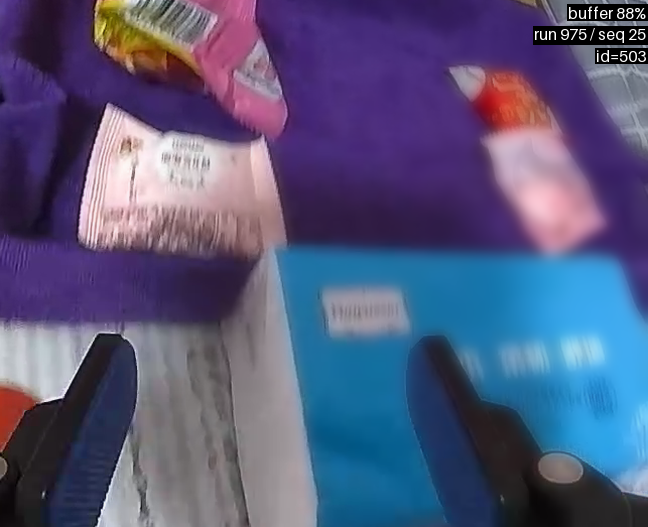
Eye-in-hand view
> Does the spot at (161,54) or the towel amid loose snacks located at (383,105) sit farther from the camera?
the towel amid loose snacks located at (383,105)
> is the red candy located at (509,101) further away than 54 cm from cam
no
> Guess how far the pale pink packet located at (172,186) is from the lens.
~21.6 cm
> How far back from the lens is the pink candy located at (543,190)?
~30.4 cm
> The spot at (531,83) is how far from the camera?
~36.7 cm
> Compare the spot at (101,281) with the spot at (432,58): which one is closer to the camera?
the spot at (101,281)
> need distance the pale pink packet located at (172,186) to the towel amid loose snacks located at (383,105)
~14.3 cm
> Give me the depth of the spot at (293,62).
~30.7 cm
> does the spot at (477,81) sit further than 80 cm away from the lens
no
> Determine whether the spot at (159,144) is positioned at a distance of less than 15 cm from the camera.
no
